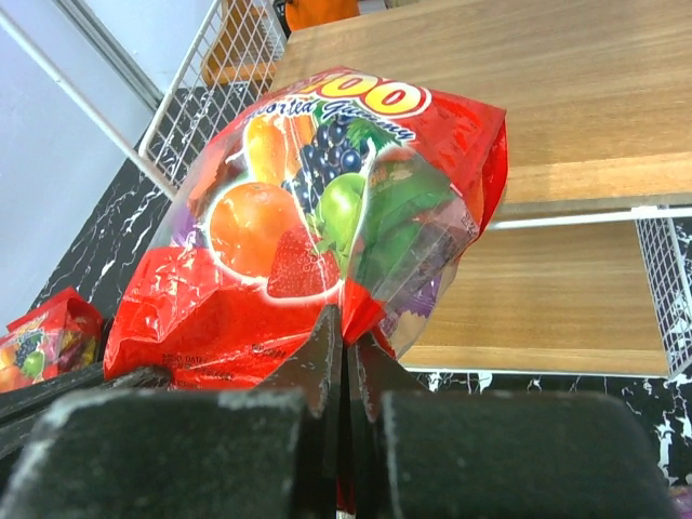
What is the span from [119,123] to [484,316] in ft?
2.542

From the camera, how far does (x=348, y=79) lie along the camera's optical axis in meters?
0.162

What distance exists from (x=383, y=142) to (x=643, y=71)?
6.59 inches

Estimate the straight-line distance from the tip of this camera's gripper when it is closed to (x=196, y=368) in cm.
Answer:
5.7

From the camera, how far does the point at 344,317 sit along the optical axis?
0.115m

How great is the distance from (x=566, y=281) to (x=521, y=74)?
0.244 metres

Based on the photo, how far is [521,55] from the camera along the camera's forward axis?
9.57 inches

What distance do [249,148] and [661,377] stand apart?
1.271ft

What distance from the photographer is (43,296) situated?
657 mm

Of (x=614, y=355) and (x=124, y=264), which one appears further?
(x=124, y=264)

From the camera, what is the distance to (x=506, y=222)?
205 mm

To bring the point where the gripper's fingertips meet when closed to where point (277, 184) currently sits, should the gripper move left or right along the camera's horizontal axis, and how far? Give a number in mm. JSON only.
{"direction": "left", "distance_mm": 24}

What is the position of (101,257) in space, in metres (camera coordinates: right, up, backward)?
(-0.391, 0.010, -0.660)

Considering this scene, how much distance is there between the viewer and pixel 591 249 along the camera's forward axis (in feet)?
1.378

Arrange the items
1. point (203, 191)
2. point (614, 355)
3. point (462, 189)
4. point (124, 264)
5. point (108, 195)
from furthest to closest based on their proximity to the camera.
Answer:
point (108, 195) > point (124, 264) > point (614, 355) > point (203, 191) > point (462, 189)

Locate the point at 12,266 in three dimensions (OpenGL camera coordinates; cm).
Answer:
(-54.4, -0.4, -67.4)

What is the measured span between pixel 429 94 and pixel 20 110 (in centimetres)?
76.9

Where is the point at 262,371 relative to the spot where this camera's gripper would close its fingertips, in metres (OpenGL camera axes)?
(-0.029, -0.018, 0.000)

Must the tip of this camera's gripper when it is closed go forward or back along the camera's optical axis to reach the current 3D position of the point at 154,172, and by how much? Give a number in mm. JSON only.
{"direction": "forward", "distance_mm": 53}

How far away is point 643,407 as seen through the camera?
13.86 inches

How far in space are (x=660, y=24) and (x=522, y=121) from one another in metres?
0.092

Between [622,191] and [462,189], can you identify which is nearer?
[462,189]

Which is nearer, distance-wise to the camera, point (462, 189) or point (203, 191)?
point (462, 189)

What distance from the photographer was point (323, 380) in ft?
0.274

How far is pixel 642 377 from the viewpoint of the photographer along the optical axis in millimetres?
362

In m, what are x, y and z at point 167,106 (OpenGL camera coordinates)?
(-0.092, 0.079, -0.211)

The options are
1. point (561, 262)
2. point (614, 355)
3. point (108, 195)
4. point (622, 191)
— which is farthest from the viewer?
point (108, 195)
